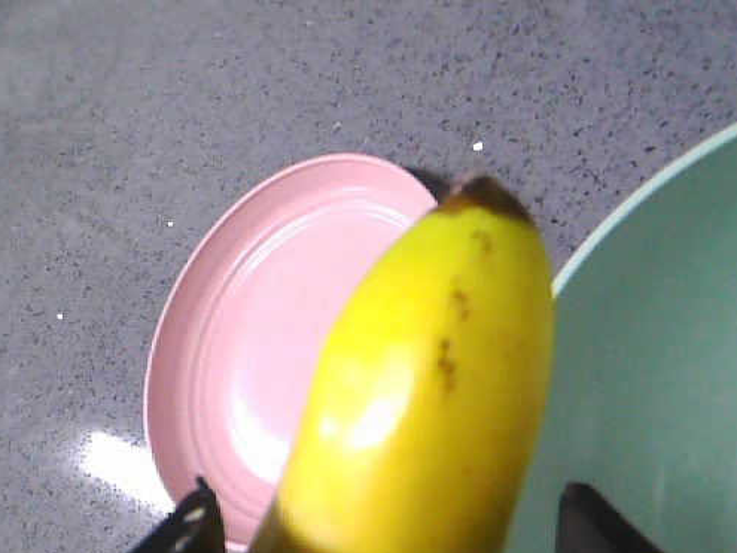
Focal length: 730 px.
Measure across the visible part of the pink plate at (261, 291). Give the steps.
True size: about 19.2 cm
Opposite edges: (169, 492), (352, 156)
Apparent size = sqrt((352 - 169)^2 + (492 - 156)^2) = 383 px
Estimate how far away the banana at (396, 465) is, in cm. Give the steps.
True size: about 3.2 cm
Opposite edges: (299, 428), (512, 510)
Apparent size = sqrt((512 - 299)^2 + (510 - 428)^2) = 228 px
Distance = focal length * true size / apparent size = 730 * 3.2 / 228 = 10.2 cm
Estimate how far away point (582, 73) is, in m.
0.339
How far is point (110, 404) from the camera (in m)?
0.462
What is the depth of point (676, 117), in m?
0.303
